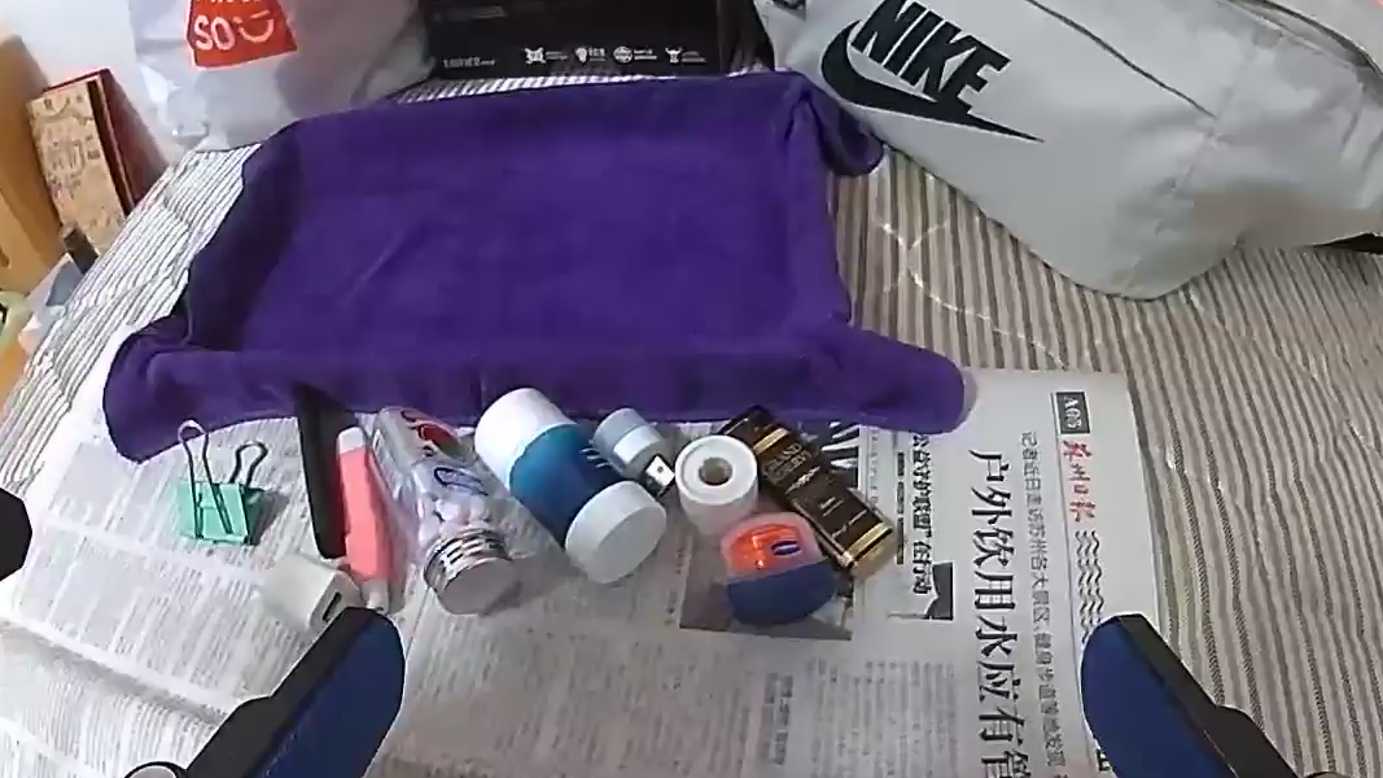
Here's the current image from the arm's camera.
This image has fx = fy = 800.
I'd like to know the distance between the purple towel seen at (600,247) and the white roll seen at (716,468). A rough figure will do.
About 6 inches.
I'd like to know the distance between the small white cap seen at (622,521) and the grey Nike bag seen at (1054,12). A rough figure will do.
About 11 inches.
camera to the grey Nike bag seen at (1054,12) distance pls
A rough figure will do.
About 12 inches.
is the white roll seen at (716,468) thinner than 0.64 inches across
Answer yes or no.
No.
